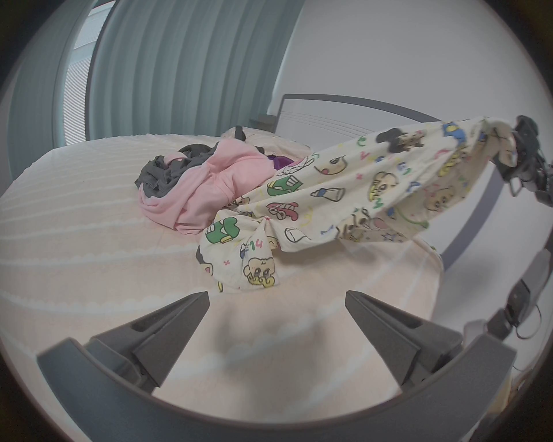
As seen in the photo, which lies farther from the camera: point <248, 196> or point <274, 92>?
point <274, 92>
Next, the distance between point <271, 151> and point <248, 196>.
about 566 millimetres
What distance separates point <228, 122> from the camera?
about 1295 millimetres
Find the depth of point <221, 346>.
about 118 millimetres
Please give distance of point <223, 245> from point <151, 294>.
about 111 millimetres
